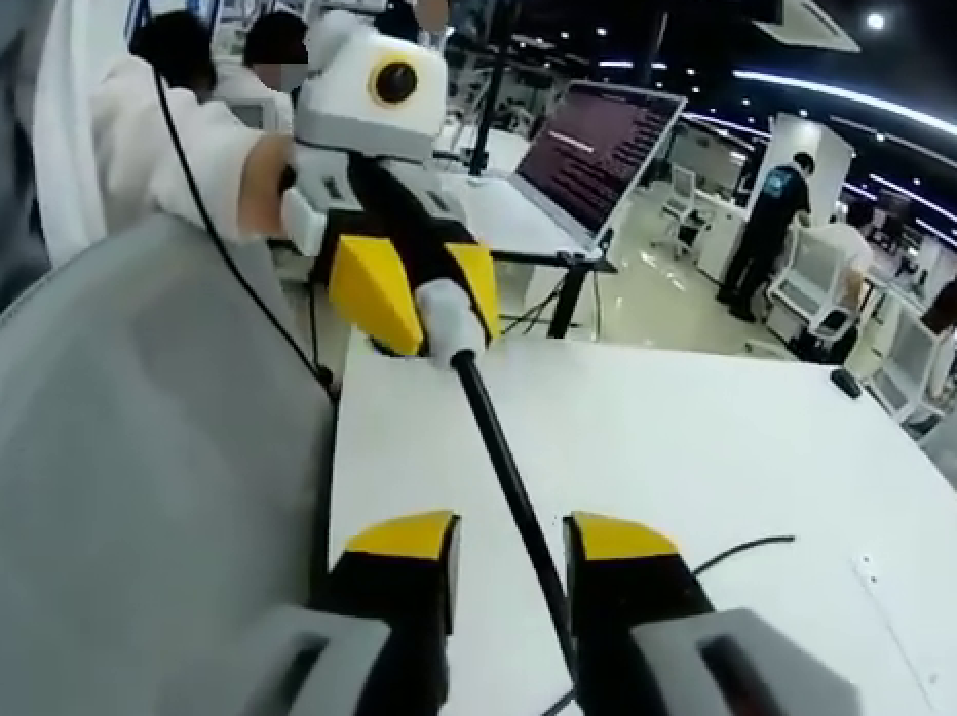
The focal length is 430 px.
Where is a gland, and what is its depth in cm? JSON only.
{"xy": [444, 325], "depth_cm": 14.3}
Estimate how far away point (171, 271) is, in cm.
20.7
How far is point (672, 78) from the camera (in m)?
4.686
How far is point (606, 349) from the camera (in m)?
0.680
